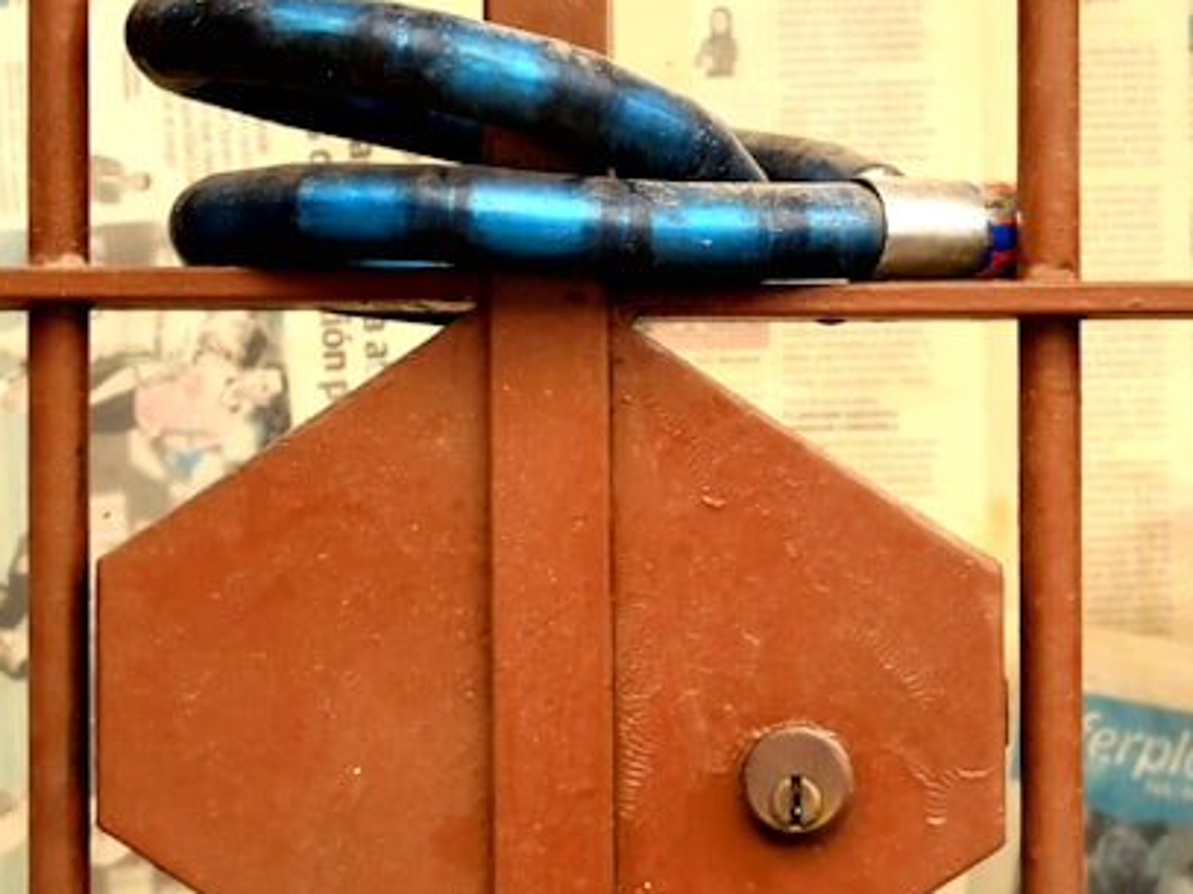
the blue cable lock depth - 0.724 metres
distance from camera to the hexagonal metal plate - 0.753 metres
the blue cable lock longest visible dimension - 0.173 metres
